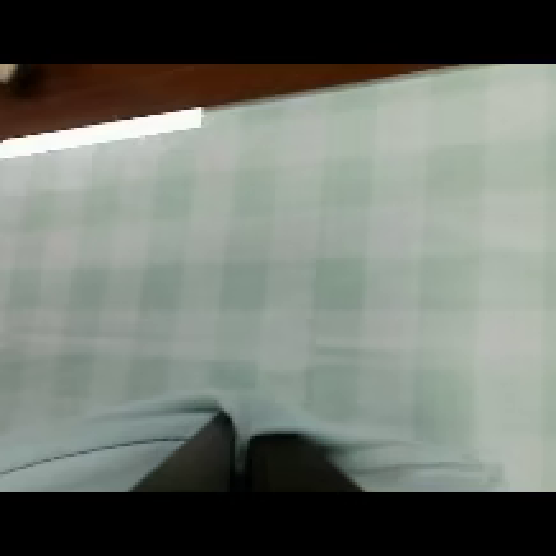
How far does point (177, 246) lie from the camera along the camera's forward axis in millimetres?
498

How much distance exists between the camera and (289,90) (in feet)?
1.655

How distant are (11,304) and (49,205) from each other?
10.4 cm

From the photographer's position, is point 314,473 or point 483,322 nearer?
point 314,473

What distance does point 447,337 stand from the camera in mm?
400

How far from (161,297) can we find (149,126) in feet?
0.558

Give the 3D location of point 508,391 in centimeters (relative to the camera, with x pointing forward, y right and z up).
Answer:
(37.7, 14.5, -7.2)

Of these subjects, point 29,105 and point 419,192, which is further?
point 29,105

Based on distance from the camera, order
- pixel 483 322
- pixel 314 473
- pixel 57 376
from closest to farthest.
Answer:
1. pixel 314 473
2. pixel 483 322
3. pixel 57 376

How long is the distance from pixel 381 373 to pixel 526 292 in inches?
4.22

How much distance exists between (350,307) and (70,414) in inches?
10.19

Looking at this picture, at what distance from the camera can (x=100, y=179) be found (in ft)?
1.805

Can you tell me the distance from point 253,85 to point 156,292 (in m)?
0.199

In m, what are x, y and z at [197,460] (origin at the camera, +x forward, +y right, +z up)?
(0.145, -0.020, -0.046)

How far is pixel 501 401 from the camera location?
376 mm

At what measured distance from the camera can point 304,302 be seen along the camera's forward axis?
44.3 centimetres

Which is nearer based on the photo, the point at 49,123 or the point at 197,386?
the point at 197,386

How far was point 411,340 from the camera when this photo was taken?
40.8 centimetres

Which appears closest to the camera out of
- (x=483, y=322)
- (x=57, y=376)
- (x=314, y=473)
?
(x=314, y=473)

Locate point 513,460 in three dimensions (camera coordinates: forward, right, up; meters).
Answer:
(0.363, 0.143, -0.111)

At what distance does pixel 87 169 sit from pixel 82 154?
0.065ft

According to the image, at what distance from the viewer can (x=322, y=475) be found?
138 mm

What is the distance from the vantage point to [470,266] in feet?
1.345
